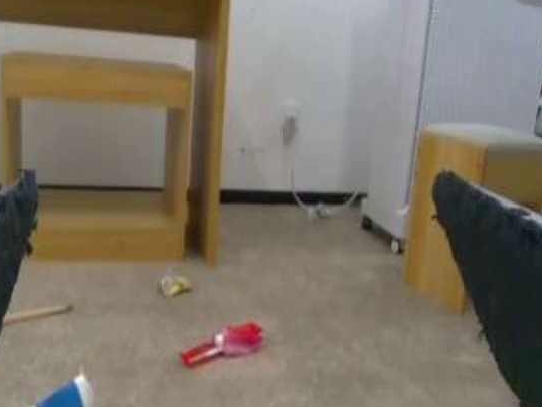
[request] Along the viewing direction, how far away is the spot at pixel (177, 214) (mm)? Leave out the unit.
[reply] 1620
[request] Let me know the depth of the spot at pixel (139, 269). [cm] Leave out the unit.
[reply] 152.0
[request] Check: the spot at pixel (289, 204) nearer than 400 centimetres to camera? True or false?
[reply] True.
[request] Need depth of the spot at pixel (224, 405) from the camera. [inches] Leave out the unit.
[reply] 39.8
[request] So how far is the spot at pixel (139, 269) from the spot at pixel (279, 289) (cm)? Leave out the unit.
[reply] 45.3
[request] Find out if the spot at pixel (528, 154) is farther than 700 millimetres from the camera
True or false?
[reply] True.
